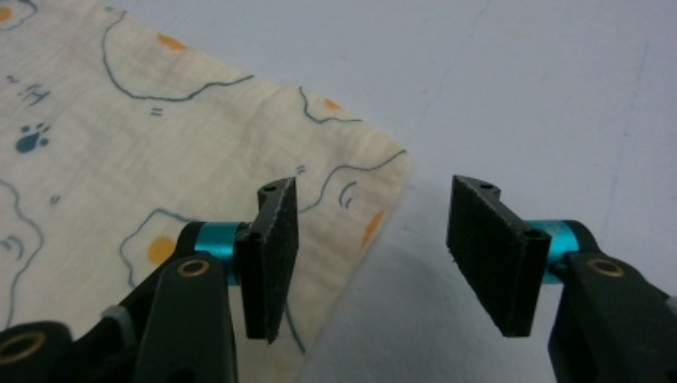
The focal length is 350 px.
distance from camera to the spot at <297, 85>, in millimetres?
149
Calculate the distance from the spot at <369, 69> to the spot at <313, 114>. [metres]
0.034
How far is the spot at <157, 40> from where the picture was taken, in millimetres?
164
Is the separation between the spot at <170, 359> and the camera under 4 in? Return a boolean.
True
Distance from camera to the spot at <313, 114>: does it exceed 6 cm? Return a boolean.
True
